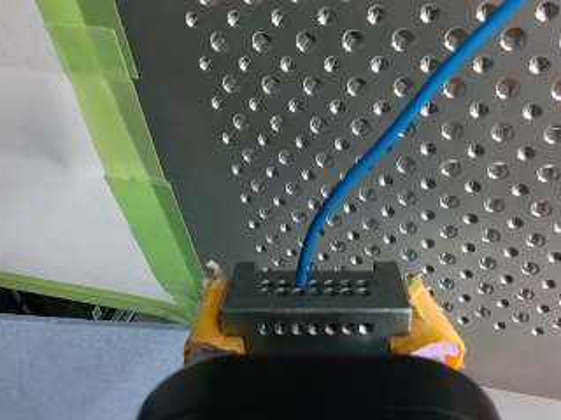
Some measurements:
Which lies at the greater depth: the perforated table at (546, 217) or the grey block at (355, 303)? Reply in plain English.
The perforated table, it's more distant.
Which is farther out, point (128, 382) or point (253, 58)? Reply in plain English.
point (128, 382)
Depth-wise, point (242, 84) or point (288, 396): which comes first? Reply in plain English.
Closer: point (288, 396)
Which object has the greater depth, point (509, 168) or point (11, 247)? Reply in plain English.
It's point (11, 247).
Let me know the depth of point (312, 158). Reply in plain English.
Close to 26.6 centimeters.
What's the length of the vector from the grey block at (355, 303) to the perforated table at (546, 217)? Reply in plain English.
approx 16.9 centimeters
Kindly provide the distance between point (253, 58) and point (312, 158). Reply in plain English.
About 5.7 centimeters.
